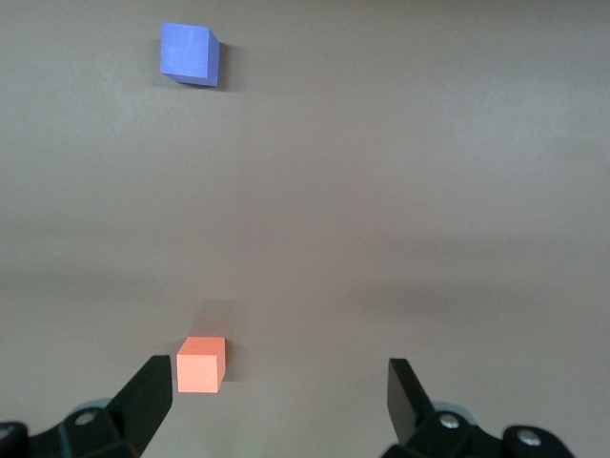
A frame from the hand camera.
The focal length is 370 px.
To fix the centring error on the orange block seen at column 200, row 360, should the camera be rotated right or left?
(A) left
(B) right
A
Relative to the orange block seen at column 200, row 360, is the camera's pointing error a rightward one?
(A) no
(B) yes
B
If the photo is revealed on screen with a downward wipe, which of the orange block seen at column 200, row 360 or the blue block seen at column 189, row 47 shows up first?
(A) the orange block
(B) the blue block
B
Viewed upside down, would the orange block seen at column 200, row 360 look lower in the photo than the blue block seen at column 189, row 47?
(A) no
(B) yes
A
